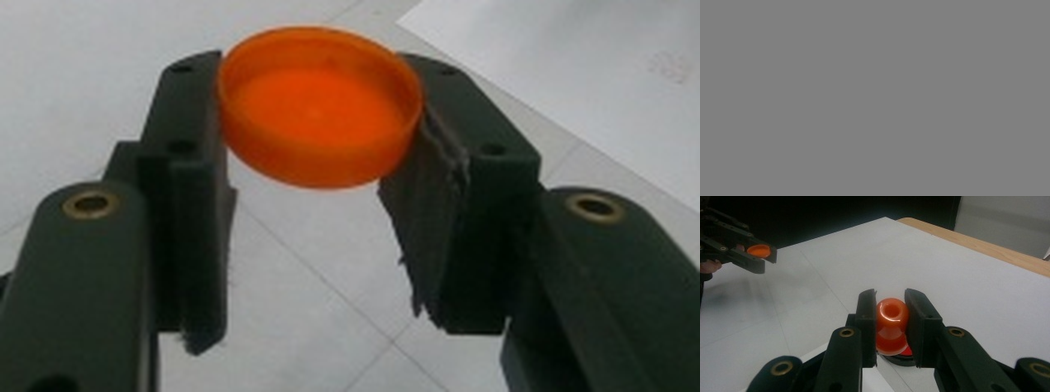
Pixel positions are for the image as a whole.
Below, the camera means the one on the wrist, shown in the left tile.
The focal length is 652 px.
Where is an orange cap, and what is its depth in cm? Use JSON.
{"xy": [319, 105], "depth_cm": 10.6}
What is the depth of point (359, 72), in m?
0.111
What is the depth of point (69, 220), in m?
0.076
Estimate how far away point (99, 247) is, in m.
0.072
